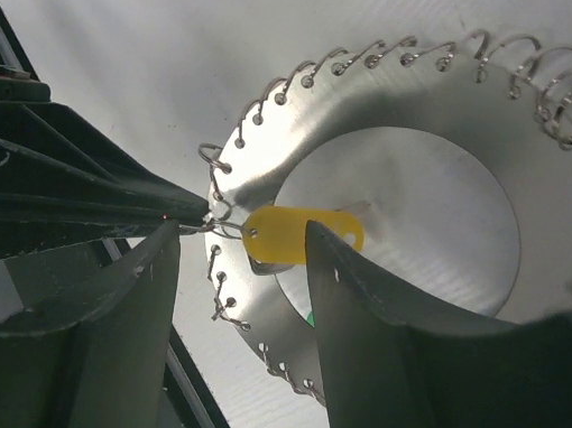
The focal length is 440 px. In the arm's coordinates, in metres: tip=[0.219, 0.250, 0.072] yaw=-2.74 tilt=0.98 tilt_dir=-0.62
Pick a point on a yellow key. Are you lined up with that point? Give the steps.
Yellow key: pixel (273, 232)
Where the gripper would land, going straight down: (275, 223)
Error right in the image ≈ 0.000 m
Error up in the image ≈ -0.003 m
Image right, in the arm's axes = (cos(yaw), sin(yaw)) = (cos(-2.74), sin(-2.74)) = (-0.920, -0.391)
Image up, in the arm's axes = (-sin(yaw), cos(yaw)) = (0.391, -0.920)
Move = error right * image right + error up * image up = 0.000 * (-0.920, -0.391) + (-0.003) * (0.391, -0.920) = (-0.001, 0.003) m
New position = tip + move = (0.219, 0.250) + (-0.001, 0.003) = (0.218, 0.253) m
Distance to move = sqrt((-0.001)^2 + 0.003^2) = 0.003 m
Lined up (within 0.02 m)? 0.003 < 0.02, so yes
